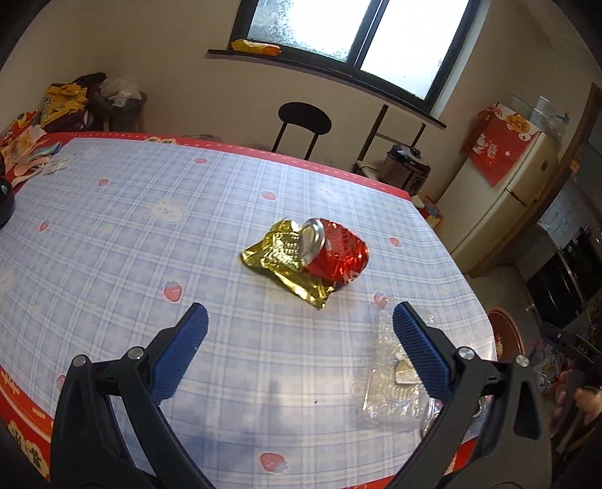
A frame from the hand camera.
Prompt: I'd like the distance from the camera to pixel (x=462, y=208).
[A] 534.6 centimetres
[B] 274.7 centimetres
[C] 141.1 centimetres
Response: C

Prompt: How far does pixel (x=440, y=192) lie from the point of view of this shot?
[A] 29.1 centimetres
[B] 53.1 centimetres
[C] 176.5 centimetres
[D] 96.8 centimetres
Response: C

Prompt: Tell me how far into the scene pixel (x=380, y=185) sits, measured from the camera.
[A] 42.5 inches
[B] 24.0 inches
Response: B

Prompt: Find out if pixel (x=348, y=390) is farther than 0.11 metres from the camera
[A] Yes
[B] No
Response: A

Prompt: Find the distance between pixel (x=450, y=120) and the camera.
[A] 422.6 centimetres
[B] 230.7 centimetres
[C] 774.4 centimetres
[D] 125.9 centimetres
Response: D

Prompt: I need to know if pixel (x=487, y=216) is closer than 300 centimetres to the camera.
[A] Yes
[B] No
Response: A

